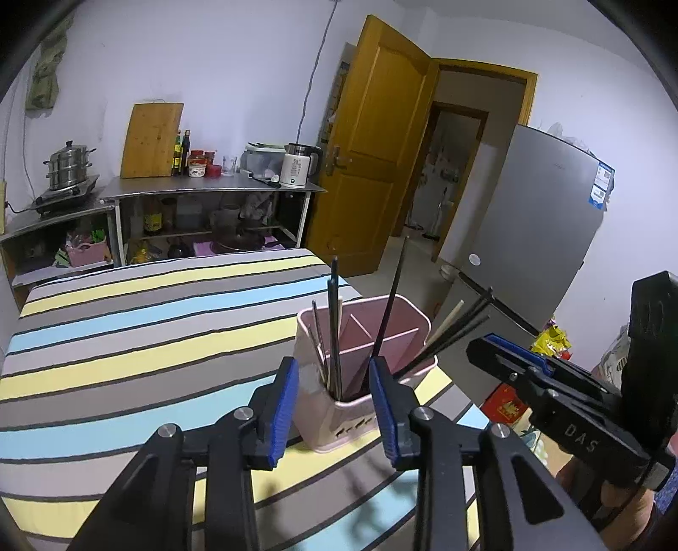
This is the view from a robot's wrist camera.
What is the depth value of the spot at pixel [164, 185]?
about 98.3 cm
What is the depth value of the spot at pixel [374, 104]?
about 136.4 cm
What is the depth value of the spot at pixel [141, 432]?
about 21.5 cm
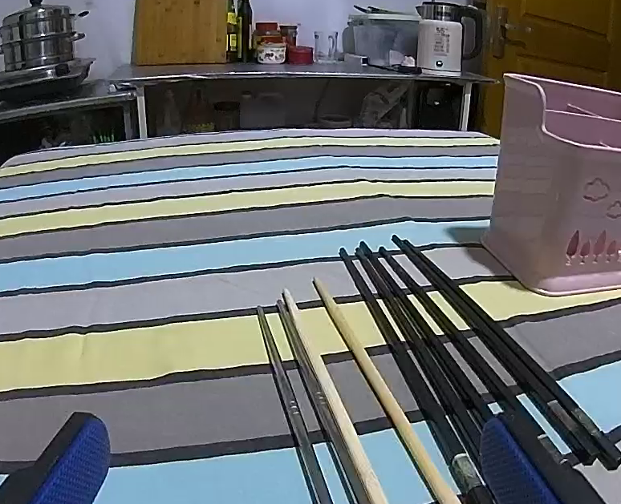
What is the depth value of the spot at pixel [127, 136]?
about 131.0 cm
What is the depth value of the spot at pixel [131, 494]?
about 17.8 cm
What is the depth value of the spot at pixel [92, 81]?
about 143.1 cm
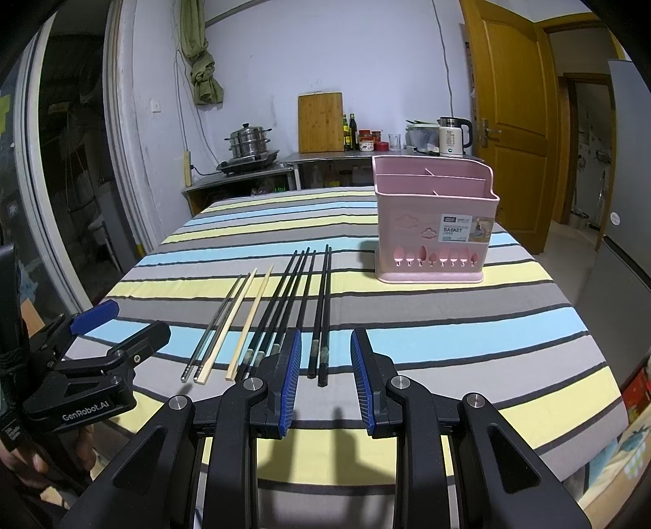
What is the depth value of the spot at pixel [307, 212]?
about 53.1 cm
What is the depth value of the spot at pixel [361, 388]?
about 8.2 cm
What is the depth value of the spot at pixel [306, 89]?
about 137.4 cm
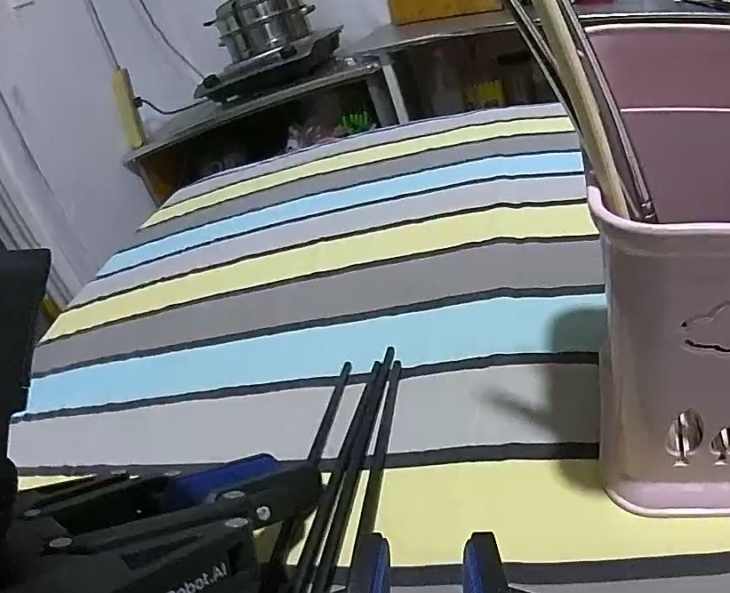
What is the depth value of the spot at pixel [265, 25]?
about 125.0 cm
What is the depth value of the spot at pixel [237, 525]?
about 13.1 cm
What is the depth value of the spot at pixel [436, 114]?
about 145.5 cm
